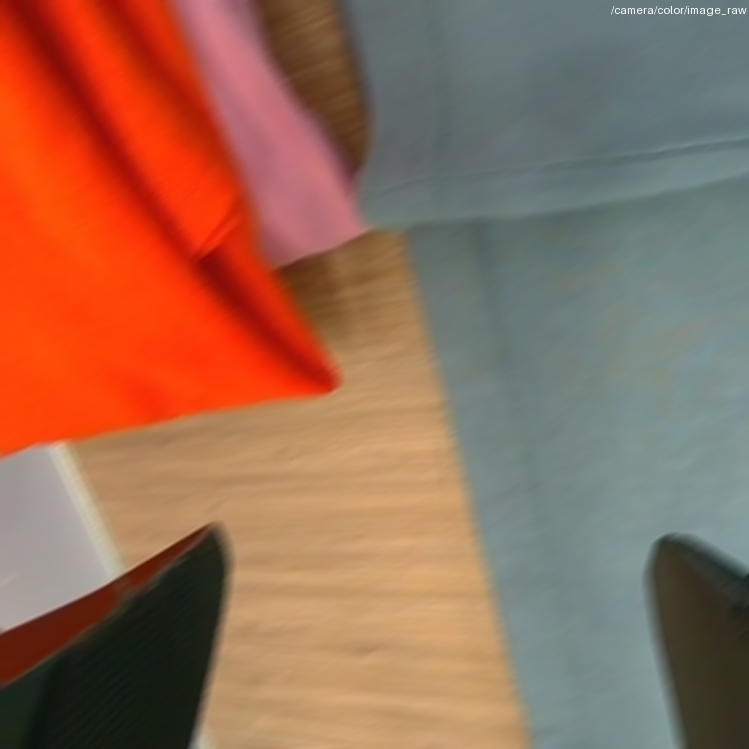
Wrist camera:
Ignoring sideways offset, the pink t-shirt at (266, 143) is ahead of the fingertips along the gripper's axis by 0.115 m.
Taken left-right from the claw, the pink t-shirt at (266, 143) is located 0.047 m to the left.
